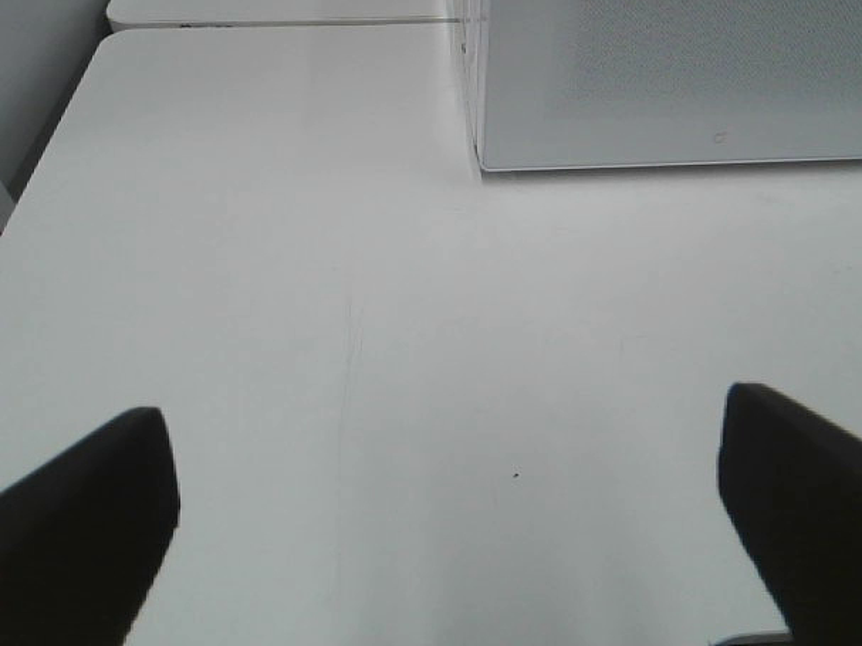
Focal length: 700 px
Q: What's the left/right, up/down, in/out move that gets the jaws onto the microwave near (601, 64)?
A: 105 mm right, 37 mm up, 384 mm forward
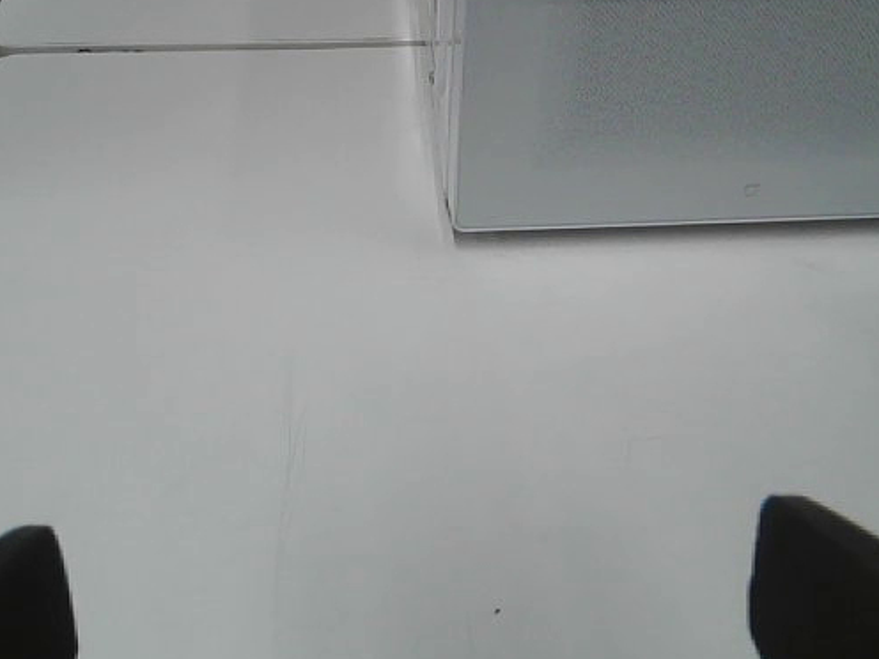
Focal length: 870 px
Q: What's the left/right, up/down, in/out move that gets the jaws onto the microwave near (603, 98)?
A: 105 mm right, 37 mm up, 384 mm forward
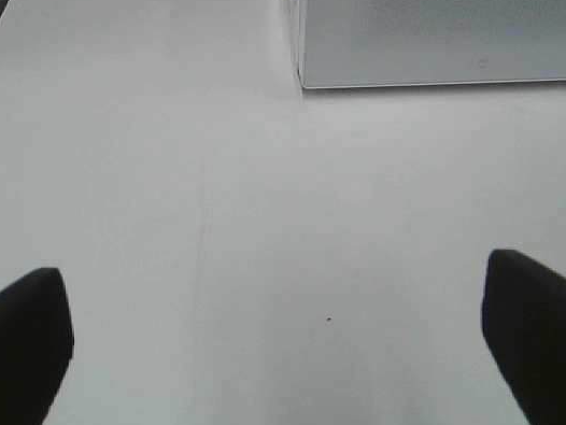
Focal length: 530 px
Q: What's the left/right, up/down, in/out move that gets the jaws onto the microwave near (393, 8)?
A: 105 mm right, 37 mm up, 384 mm forward
